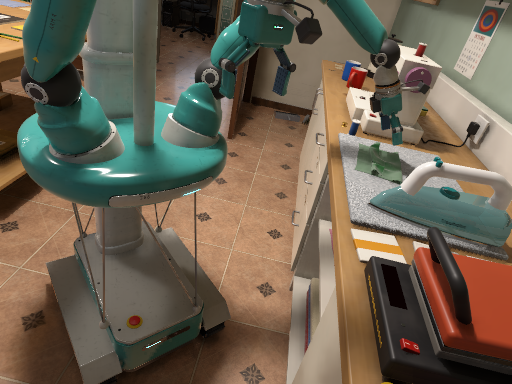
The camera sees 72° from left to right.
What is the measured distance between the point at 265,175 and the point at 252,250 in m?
0.787

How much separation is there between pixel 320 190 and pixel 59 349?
1.070m

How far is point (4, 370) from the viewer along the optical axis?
1.102 metres

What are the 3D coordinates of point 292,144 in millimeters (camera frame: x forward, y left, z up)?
(2970, -311, 404)

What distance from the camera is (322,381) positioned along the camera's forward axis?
67.4cm

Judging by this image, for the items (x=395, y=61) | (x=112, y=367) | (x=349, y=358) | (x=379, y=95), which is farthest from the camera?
(x=112, y=367)

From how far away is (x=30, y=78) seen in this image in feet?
2.215

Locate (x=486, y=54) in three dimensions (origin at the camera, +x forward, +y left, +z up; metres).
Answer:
(1.450, -0.957, 0.571)

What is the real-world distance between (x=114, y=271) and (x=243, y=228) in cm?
80.8

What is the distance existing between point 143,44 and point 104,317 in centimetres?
78.0

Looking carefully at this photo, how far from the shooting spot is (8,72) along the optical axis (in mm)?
1364

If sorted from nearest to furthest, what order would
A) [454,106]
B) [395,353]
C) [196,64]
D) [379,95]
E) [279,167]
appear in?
[395,353]
[379,95]
[454,106]
[279,167]
[196,64]

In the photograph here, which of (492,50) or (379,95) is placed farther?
(492,50)

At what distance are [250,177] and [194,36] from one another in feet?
14.930

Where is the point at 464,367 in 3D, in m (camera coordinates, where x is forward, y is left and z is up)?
(0.446, -0.267, -0.224)

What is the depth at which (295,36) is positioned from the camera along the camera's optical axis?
326.8cm

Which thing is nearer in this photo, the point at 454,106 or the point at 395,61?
the point at 395,61

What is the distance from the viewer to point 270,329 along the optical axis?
55.44 inches

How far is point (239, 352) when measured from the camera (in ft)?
4.265

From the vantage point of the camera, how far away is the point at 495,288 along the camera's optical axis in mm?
500

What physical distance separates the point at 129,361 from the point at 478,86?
65.80 inches

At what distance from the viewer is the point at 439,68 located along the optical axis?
3.566 feet

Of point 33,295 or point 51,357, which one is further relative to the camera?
point 33,295
